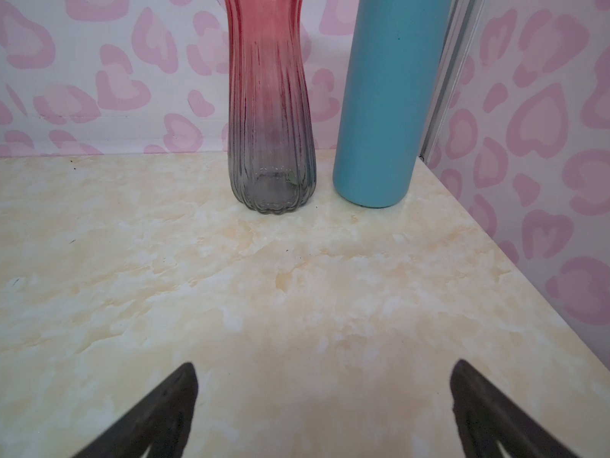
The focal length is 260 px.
<question>Need the farther of the surface at x=525, y=241 and the surface at x=249, y=310 from the camera.</question>
<answer>the surface at x=525, y=241</answer>
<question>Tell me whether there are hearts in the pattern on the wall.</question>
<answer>Yes, there are pink hearts.</answer>
<question>The pink vase at pixel x=272, y=118 from the spot at pixel x=387, y=99, distance, in cm?</question>
<answer>10.9 cm</answer>
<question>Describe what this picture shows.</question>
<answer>A ribbed glass vase fading from pink to grey stands beside a blue cylindrical container on a cream marbled surface, with pink-patterned walls behind and two dark gripper fingers in the foreground.</answer>
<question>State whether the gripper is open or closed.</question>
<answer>The gripper is open, with its two dark fingers spread apart.</answer>
<question>Checking: how far is the spot at pixel x=387, y=99 from my camera right now, in cm?</question>
<answer>23.6 cm</answer>
